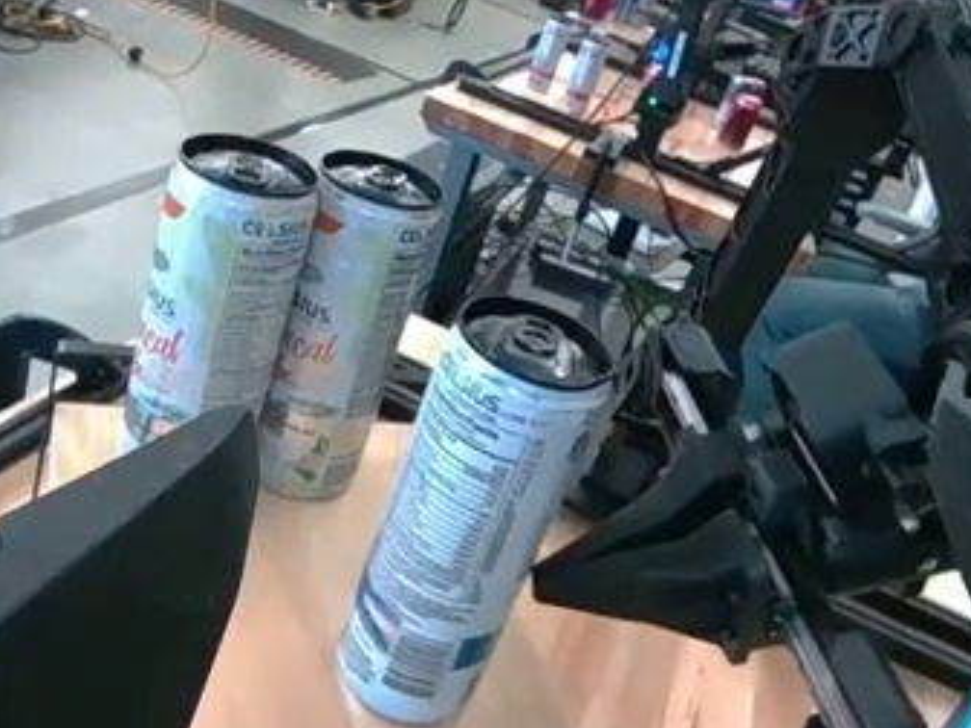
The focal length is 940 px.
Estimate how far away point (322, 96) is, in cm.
441.6
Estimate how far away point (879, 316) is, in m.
1.922
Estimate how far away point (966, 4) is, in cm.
49.0
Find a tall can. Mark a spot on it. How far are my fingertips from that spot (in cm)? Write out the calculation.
Where the fingertips would meet: at (592, 454), depth ≈ 11.0 cm
Tall can: at (232, 235), depth ≈ 34.4 cm
Ahead = object depth - fingertip depth = 34.4 - 11.0 = 23.4 cm
Right of the fingertips ≈ -11.0 cm
Down from the fingertips ≈ -3.9 cm
Straight-line distance = √(ahead² + right² + down²) = √(23.4² + (-11.0)² + (-3.9)²) = 26.1 cm
